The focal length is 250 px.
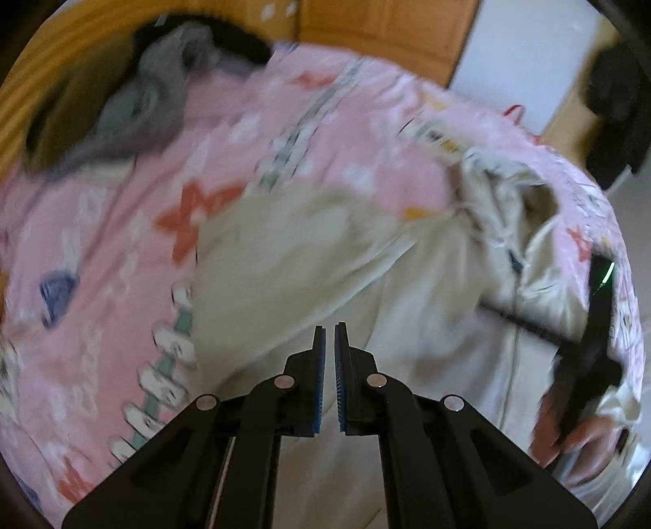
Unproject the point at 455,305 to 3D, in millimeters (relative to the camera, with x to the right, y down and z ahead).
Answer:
(179, 50, 313)

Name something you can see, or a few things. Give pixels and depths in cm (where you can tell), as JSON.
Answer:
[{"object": "dark coat", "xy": [618, 106]}, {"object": "pink patterned bedspread", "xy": [121, 243], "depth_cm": 28.8}, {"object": "cream hoodie", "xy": [407, 325], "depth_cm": 29.8}, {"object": "wooden door", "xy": [387, 32]}]

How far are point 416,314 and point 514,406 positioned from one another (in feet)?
0.731

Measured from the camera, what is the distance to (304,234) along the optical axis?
337 millimetres

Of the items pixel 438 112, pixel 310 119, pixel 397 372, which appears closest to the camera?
pixel 397 372

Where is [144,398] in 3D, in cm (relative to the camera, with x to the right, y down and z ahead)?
(-22.7, 16.0, 21.5)

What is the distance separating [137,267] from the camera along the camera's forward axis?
282 mm

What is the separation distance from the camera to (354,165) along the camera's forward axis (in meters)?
0.411

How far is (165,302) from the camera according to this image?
0.271 m

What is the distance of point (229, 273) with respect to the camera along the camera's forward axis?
30.0cm

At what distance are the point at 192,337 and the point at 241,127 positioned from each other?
0.413m

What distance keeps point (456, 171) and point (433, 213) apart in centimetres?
16.9

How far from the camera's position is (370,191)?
1.272ft

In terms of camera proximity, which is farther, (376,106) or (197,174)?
(376,106)

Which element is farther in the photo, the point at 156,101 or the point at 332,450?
the point at 156,101

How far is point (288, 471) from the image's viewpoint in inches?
8.04

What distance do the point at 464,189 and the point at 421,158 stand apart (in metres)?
0.112

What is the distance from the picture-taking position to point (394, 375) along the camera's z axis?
0.268 meters
